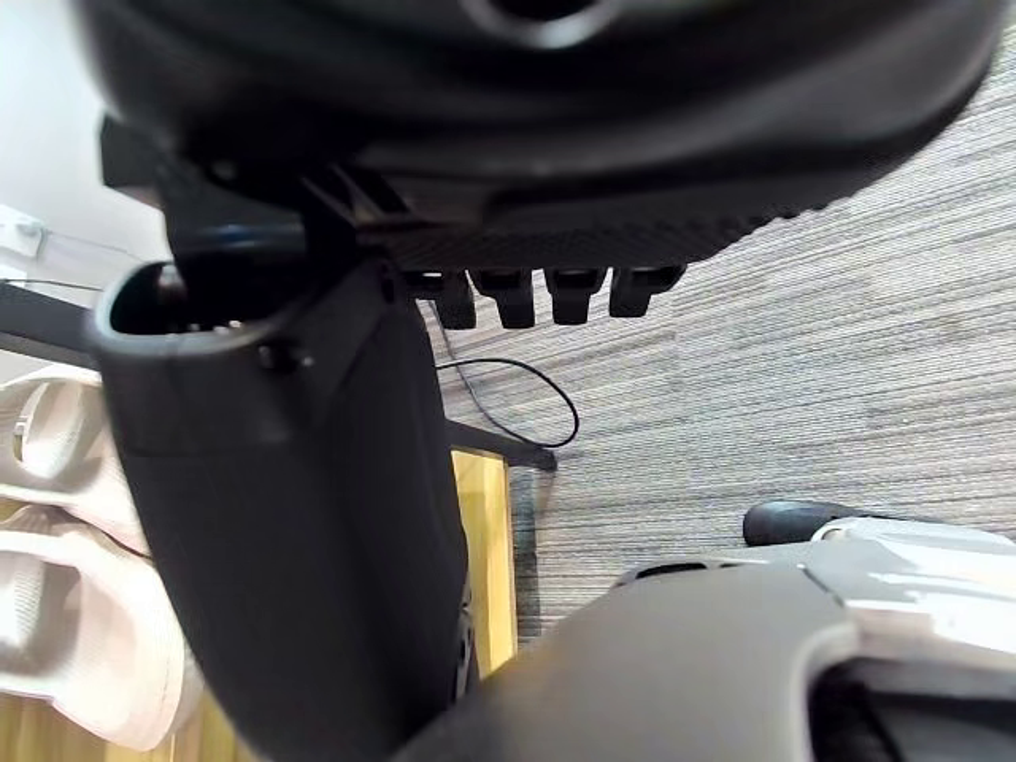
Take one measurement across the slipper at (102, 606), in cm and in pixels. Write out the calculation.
Real span ≈ 9.1 cm
Edge pixels: (55, 708), (128, 551)
Span in the image = √((128 - 55)² + (708 - 551)²) = 173 px
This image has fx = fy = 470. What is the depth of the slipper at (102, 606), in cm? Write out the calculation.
Distance from the camera = focal length · real span / span in the image = 470 · 9.1 / 173 = 24.7 cm
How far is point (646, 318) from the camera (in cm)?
63.1
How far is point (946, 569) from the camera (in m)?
0.160
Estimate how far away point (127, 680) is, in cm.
21.1
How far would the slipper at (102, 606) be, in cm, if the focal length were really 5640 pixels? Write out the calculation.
Distance from the camera = focal length · real span / span in the image = 5640 · 9.1 / 173 = 296.7 cm
